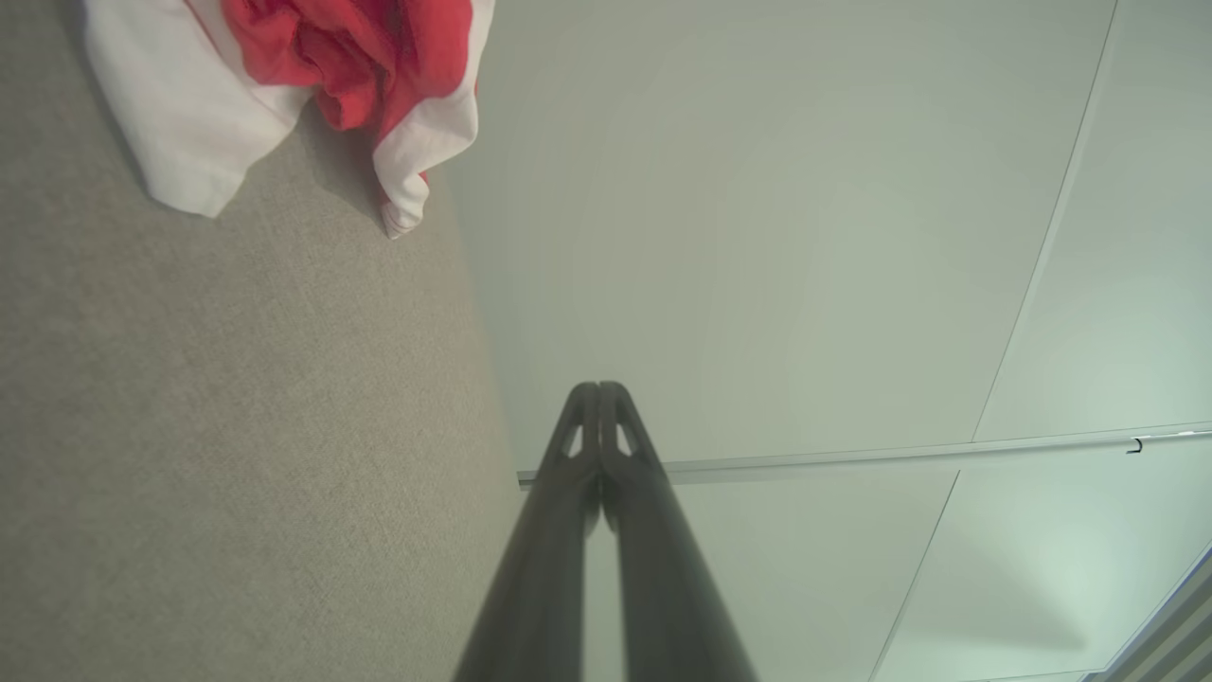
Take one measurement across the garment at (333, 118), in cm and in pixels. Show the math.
Physical span ≈ 12.3 cm
Edges: (116, 118), (476, 118)
Apparent span = 476 - 116 = 360 px
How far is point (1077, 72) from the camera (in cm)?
55.0
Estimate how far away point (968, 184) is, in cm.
66.3
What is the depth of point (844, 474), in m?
1.008
